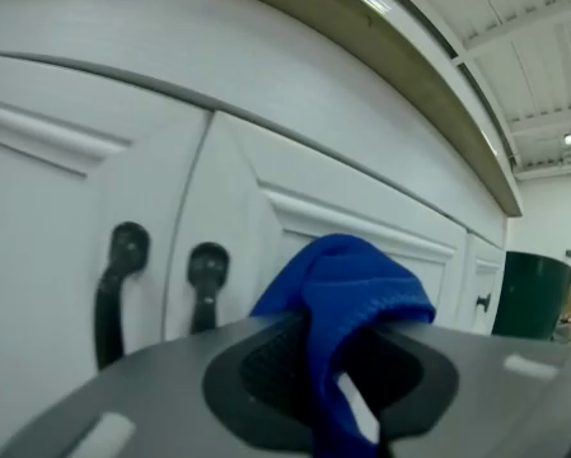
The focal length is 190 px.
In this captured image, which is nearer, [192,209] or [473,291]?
[192,209]

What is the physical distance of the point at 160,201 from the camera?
0.081 m

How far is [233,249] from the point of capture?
0.093m

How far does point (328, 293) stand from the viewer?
9.1 cm

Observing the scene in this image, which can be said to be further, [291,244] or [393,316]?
[291,244]

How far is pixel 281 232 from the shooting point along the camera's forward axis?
0.334ft

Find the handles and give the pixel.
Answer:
[121, 267]

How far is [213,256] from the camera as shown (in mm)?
86

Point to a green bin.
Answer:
[533,295]

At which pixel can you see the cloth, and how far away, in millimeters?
(342, 300), 84 millimeters

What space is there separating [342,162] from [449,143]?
0.173 meters

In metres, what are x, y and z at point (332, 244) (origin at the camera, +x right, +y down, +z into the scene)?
(0.027, 0.010, 0.110)

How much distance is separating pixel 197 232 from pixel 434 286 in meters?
0.217

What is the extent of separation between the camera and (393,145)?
4.92 inches

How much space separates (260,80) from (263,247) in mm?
90

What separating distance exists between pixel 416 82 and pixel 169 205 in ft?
0.647

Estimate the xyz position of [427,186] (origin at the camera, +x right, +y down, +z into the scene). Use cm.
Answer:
(13.1, -3.8, 14.4)

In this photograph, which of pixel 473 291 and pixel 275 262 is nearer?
pixel 275 262

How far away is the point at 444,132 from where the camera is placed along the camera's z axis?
152mm

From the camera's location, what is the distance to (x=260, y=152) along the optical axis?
9.3 centimetres
